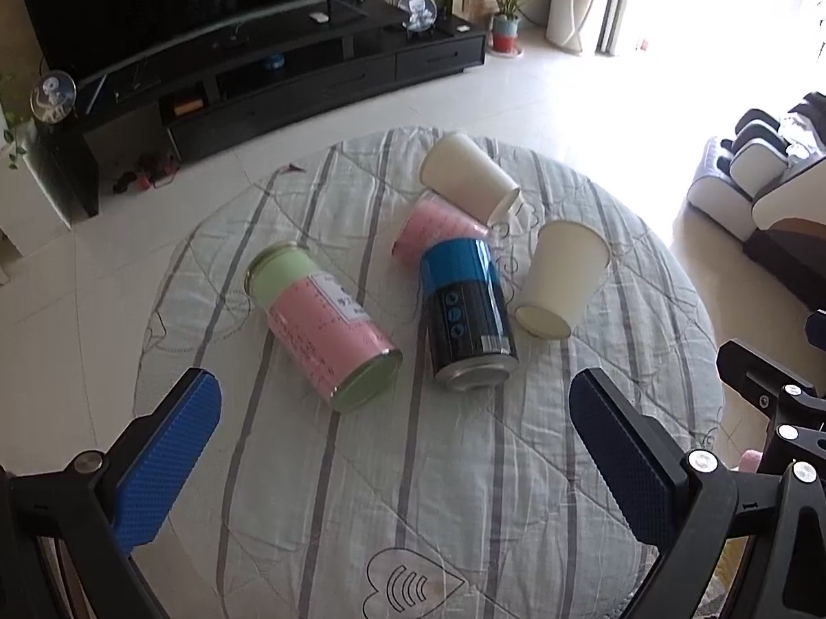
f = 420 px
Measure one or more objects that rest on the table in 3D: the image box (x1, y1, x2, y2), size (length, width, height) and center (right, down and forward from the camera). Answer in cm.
pink and green can: [245, 242, 402, 413]; [13.7, 6.1, 6.3]; [-7.5, 1.7, 33.1] cm
blue and black can: [421, 239, 518, 390]; [11.4, 6.1, 5.7]; [4.0, 0.9, 34.4] cm
pink object: [392, 190, 489, 267]; [8.1, 4.5, 6.0]; [2.0, -6.8, 38.6] cm

